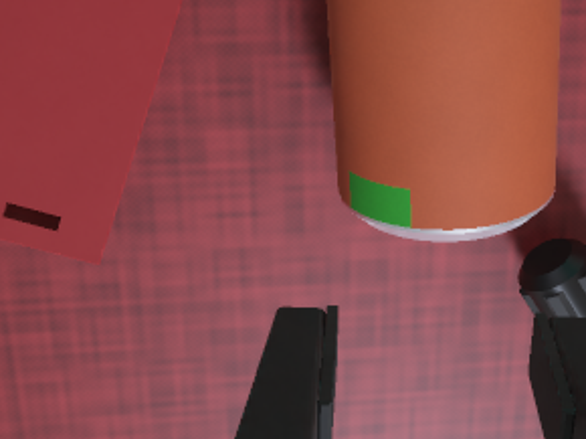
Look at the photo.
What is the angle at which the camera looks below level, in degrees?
64
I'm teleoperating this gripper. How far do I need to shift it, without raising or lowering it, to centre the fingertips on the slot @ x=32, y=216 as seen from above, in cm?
8.8
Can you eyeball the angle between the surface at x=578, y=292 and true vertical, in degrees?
83
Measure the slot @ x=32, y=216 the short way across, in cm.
0.4
